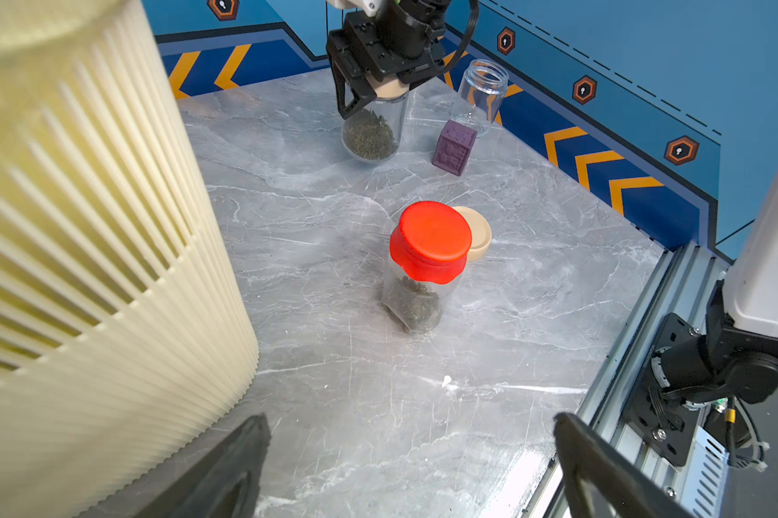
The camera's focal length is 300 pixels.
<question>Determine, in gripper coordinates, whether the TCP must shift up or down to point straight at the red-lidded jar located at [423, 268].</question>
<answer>Down.</answer>
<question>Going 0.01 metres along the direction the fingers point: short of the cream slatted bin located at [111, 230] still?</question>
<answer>Yes.</answer>
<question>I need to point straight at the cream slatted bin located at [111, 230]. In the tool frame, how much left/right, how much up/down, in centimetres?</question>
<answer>Left 9.6 centimetres and up 5.4 centimetres.</answer>
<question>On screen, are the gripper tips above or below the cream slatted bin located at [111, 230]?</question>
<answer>Below.</answer>
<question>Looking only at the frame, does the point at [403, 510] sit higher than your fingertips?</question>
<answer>No.</answer>
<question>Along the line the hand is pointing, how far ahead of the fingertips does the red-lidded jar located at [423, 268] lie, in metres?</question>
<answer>0.156 metres.</answer>
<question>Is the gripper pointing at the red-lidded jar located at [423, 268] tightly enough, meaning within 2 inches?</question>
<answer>Yes.</answer>
